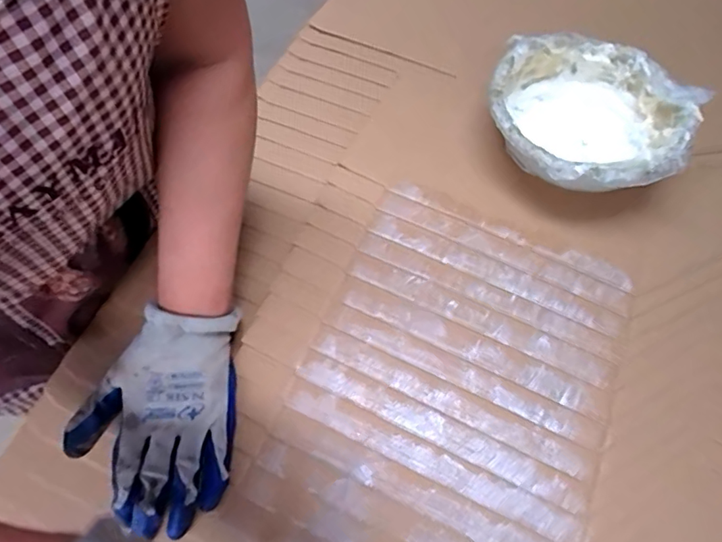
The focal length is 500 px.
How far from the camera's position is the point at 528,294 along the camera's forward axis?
0.447 meters

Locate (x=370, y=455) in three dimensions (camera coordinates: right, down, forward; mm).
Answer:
(9, 149, 415)

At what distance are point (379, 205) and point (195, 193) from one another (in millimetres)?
183

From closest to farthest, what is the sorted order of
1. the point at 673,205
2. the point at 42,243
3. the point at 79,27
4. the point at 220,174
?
the point at 79,27
the point at 42,243
the point at 220,174
the point at 673,205

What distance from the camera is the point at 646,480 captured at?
0.412 meters

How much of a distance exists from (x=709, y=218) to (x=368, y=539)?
441 mm

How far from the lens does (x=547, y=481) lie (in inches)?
15.63

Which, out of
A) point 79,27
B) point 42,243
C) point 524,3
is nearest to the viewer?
point 79,27

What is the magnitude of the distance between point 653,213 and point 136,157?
1.509 ft

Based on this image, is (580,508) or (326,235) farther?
(326,235)

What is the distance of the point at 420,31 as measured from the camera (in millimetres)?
873

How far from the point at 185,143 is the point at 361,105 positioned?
0.264 meters

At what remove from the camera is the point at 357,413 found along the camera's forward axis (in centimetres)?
42.9

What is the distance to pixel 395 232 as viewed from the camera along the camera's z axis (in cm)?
48.7

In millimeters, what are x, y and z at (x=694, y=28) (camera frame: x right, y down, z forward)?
(525, -381, 745)

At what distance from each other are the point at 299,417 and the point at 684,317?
0.360 metres

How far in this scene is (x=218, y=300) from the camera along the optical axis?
0.431 metres

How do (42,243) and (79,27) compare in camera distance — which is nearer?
(79,27)

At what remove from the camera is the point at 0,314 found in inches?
16.06

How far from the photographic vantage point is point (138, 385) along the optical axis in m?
0.410

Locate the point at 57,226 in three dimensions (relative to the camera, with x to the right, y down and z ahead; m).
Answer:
(-0.171, -0.026, 0.295)

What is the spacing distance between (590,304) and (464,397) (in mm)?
142

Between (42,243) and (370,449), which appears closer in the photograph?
(42,243)
